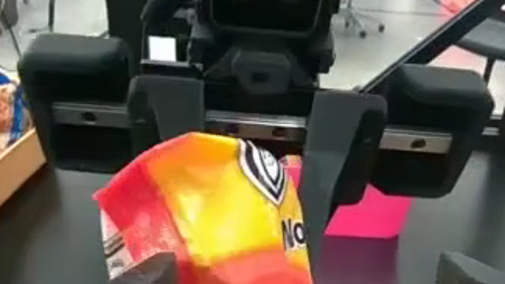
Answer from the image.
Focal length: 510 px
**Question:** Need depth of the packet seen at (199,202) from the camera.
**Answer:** 11.5 centimeters

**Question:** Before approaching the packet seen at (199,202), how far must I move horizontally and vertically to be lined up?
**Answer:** 2.5 centimeters left / 1.3 centimeters up

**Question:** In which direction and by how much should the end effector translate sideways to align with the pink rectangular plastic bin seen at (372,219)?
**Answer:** 7.8 centimeters right

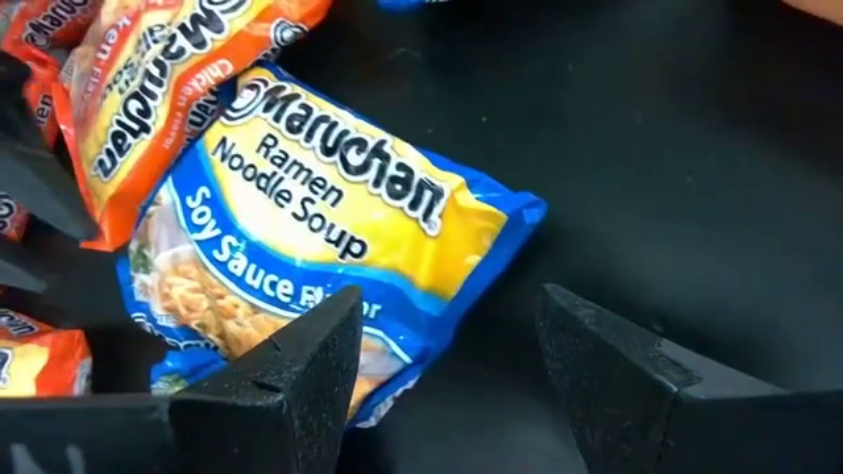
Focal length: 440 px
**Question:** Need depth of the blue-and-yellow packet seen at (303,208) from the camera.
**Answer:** 14.0 centimeters

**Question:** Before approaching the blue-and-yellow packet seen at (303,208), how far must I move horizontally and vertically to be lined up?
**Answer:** 4.8 centimeters left / 1.4 centimeters up

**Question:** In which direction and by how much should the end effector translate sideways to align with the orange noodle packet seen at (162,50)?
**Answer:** 10.3 centimeters left

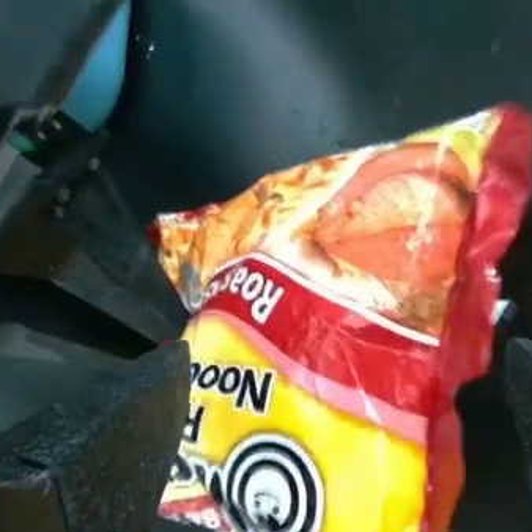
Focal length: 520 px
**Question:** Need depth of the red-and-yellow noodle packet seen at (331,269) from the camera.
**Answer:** 12.0 centimeters

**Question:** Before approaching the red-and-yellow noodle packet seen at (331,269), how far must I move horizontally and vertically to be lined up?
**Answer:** 0.6 centimeters left / 1.6 centimeters up

